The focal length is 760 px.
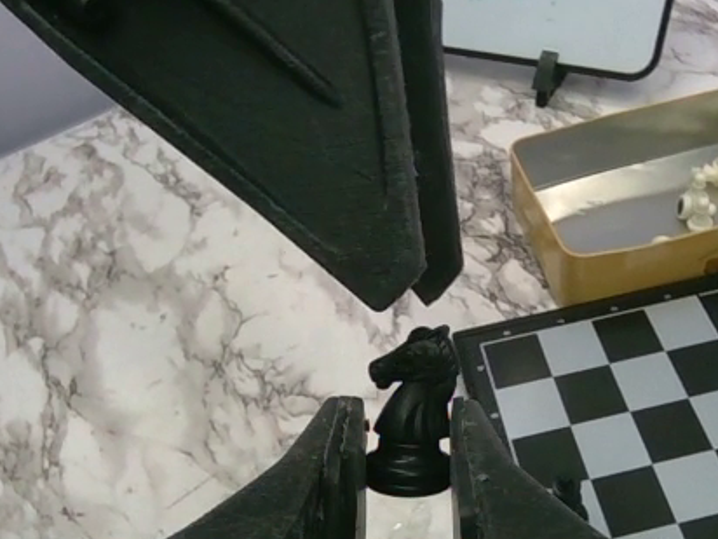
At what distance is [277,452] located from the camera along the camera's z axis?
0.420 metres

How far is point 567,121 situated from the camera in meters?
0.570

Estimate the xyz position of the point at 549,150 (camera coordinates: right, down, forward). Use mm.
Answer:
(127, -78, 497)

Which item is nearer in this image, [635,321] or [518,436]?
[518,436]

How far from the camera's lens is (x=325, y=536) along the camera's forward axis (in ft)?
0.277

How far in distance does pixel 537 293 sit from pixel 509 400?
93mm

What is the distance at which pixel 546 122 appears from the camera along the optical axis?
0.572 m

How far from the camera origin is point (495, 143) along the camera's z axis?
56.7 cm

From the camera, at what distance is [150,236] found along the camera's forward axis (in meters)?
0.568

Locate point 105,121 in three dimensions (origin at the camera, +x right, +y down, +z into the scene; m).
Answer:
(-0.216, -0.127, 0.686)

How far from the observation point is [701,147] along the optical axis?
0.514 metres

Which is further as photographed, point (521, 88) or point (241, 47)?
point (521, 88)

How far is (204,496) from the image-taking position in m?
0.410

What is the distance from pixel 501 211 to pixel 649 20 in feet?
0.600

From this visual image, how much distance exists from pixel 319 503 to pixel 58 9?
0.096 metres

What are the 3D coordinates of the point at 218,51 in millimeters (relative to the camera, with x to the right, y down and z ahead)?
(-24, -38, 138)

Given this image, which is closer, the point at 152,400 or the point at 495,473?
the point at 495,473

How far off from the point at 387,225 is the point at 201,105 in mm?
39

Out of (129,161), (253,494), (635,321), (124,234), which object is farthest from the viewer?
(129,161)

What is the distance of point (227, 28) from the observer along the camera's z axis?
138 mm

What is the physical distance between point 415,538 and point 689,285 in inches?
8.36

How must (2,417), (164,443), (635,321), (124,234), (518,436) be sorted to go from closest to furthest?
(518,436) < (635,321) < (164,443) < (2,417) < (124,234)

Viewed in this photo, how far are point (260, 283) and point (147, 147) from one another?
0.203 meters
